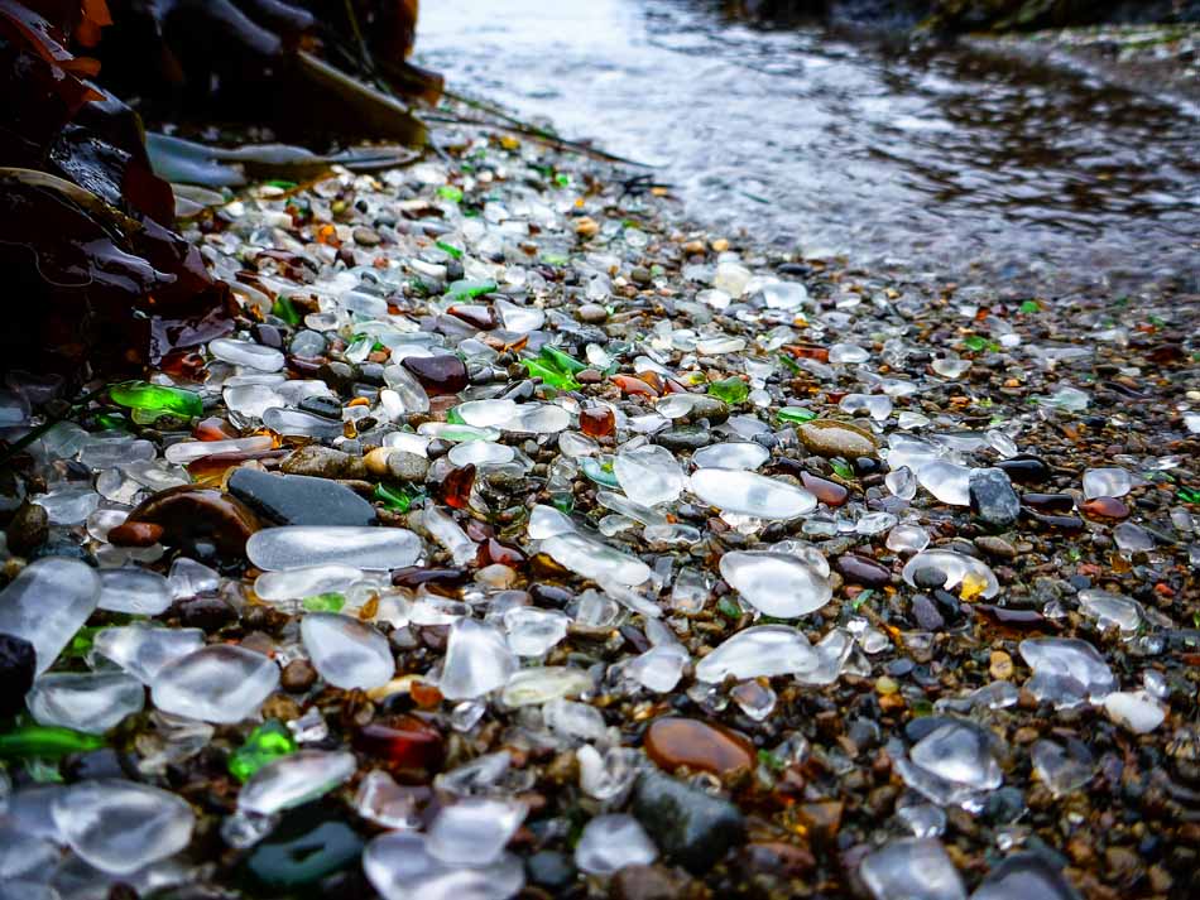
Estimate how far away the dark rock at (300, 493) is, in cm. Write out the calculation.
Edges: (228, 491), (375, 512)
Physical size ≈ 2.8 cm
Size in the image = sqrt((375 - 228)^2 + (512 - 491)^2) = 148 px
Focal length ≈ 990 px
Distance = focal length * physical size / size in the image = 990 * 2.8 / 148 = 18.7 cm
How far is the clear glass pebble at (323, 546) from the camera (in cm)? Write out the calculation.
Edges: (246, 549), (422, 547)
Physical size ≈ 3.1 cm
Size in the image = sqrt((422 - 246)^2 + (549 - 547)^2) = 176 px
Distance = focal length * physical size / size in the image = 990 * 3.1 / 176 = 17.4 cm
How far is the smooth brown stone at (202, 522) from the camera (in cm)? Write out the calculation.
Edges: (135, 507), (257, 529)
Physical size ≈ 2.2 cm
Size in the image = sqrt((257 - 135)^2 + (529 - 507)^2) = 124 px
Distance = focal length * physical size / size in the image = 990 * 2.2 / 124 = 17.6 cm
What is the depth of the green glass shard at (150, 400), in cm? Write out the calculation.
Edges: (109, 392), (203, 406)
Physical size ≈ 2.0 cm
Size in the image = sqrt((203 - 109)^2 + (406 - 392)^2) = 95 px
Distance = focal length * physical size / size in the image = 990 * 2.0 / 95 = 20.8 cm
